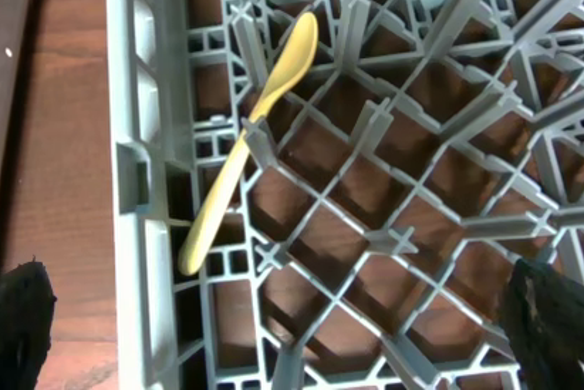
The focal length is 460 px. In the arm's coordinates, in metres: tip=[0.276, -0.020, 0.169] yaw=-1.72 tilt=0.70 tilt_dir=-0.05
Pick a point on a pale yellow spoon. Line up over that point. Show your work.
Pale yellow spoon: pixel (297, 54)
Going straight down, the gripper lands at: (297, 275)
Error right in the picture: about 0.002 m
Error up in the picture: about 0.119 m
Picture right, in the arm's axes = (cos(yaw), sin(yaw)) = (cos(-1.72), sin(-1.72)) = (-0.149, -0.989)
Picture up, in the arm's axes = (-sin(yaw), cos(yaw)) = (0.989, -0.149)
Move = error right * picture right + error up * picture up = 0.002 * (-0.149, -0.989) + 0.119 * (0.989, -0.149) = (0.117, -0.020) m
New position = tip + move = (0.276, -0.020) + (0.117, -0.020) = (0.393, -0.040) m
Distance to move = sqrt(0.117^2 + (-0.020)^2) = 0.119 m
Lined up before moving (within 0.02 m)? 0.119 >= 0.02, so no
